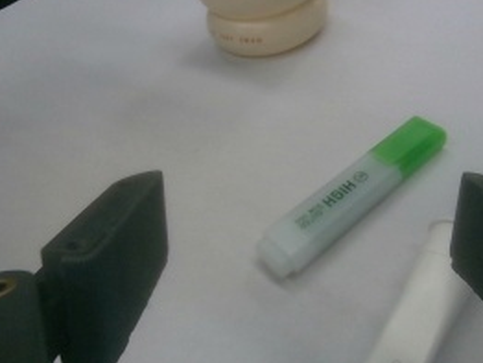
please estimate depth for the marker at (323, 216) That's 18.7 centimeters.
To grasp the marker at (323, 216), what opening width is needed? Just about 2.3 centimeters.
